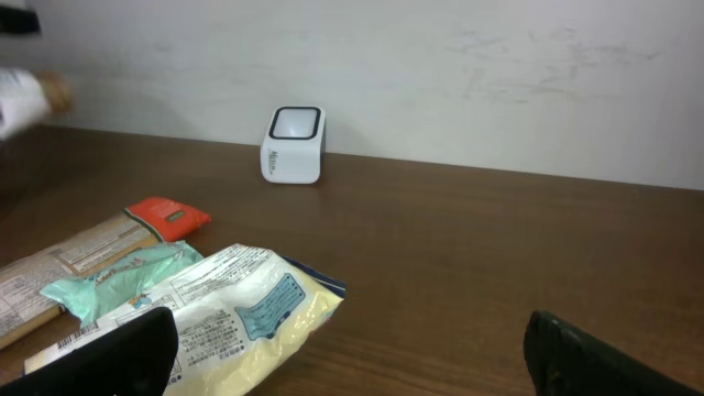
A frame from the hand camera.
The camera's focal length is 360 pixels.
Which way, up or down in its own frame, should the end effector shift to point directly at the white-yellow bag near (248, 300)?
down
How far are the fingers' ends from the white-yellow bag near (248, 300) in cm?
22.3
